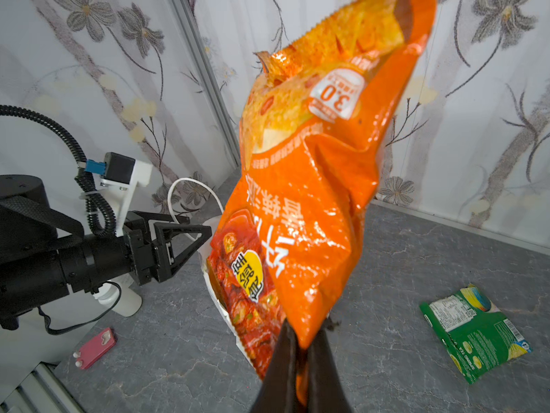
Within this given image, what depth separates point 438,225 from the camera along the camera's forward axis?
1.945 feet

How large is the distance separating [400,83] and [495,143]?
23.09 inches

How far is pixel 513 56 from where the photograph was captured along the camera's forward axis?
0.348m

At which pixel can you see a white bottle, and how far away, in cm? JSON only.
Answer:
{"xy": [123, 300], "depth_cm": 60.7}

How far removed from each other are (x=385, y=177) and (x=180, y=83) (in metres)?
0.642

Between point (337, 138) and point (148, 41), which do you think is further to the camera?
point (148, 41)

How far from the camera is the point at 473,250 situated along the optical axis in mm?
533

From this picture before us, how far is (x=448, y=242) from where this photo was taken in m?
0.559

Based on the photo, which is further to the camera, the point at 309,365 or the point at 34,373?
the point at 34,373

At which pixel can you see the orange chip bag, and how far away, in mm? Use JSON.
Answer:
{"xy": [312, 179], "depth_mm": 73}

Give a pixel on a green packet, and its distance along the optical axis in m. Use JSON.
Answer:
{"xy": [477, 332], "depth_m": 0.409}

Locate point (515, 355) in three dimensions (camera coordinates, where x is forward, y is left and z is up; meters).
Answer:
(0.388, -0.444, -0.258)

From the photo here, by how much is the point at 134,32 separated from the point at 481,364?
962 mm

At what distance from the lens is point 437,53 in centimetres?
40.5

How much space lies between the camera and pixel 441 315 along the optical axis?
1.469 ft

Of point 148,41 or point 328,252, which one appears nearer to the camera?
point 328,252

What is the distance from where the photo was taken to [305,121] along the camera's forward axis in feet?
0.251

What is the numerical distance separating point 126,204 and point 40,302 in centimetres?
11.6

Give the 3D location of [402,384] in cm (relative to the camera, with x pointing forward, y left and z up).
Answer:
(42.1, -24.0, -31.2)

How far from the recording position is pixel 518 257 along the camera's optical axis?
496 mm
